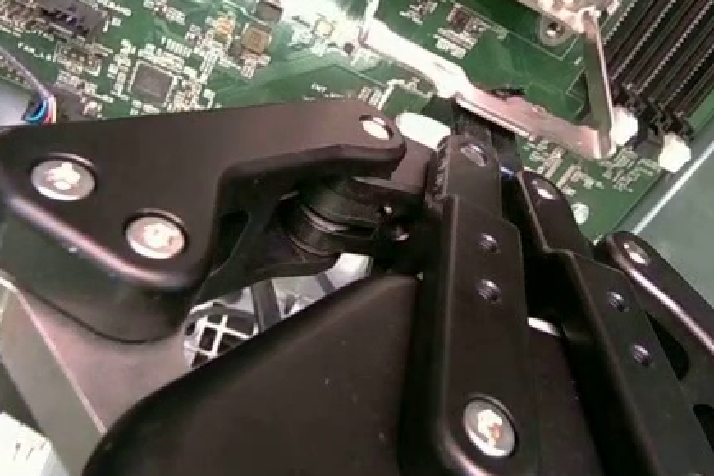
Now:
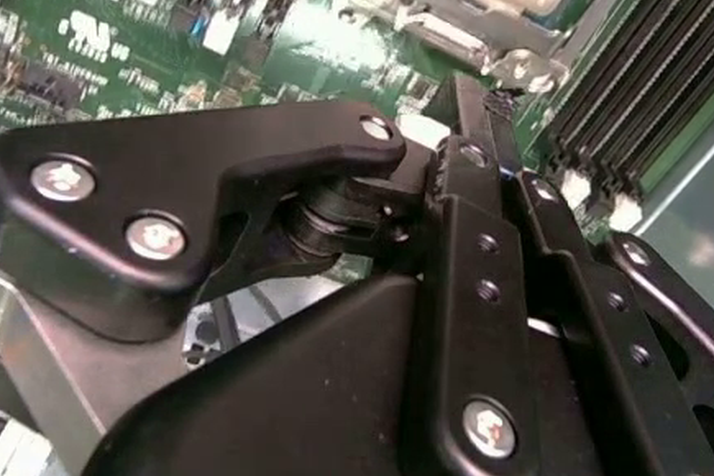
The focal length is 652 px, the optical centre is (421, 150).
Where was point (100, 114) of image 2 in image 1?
[123, 49]
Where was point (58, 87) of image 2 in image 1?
[81, 15]
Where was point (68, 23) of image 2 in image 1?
out of view
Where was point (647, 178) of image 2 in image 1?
[695, 118]
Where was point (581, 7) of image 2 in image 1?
out of view
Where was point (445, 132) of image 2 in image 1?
moved
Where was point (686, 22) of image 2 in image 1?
out of view
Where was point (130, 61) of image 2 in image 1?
out of view
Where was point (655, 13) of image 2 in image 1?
out of view
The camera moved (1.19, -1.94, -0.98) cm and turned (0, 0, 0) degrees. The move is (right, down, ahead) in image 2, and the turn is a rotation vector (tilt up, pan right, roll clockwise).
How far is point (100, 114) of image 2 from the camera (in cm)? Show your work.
In image 1: (123, 49)
Lens distortion: small
With the camera's turn undone = (123, 49) rotated by (0, 0, 0) degrees = (123, 49)
Shift in y = 49 − 114 = -65 px
Pixels from centre = 49 − 150 = -101 px
Depth = (focal length × move down − pixels from centre × move ahead) / shift = (652 × (-1.94) − (-101) × (-0.98)) / (-65) = (-1264.88 − 98.98) / (-65) = -1363.86 / (-65) = 21.0 cm
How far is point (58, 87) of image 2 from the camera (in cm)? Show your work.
In image 1: (81, 15)
Lens distortion: small
With the camera's turn undone = (81, 15) rotated by (0, 0, 0) degrees = (81, 15)
Shift in y = 15 − 87 = -72 px
Pixels from centre = 15 − 150 = -135 px
Depth = (focal length × move down − pixels from centre × move ahead) / shift = (652 × (-1.94) − (-135) × (-0.98)) / (-72) = (-1264.88 − 132.3) / (-72) = -1397.18 / (-72) = 19.4 cm
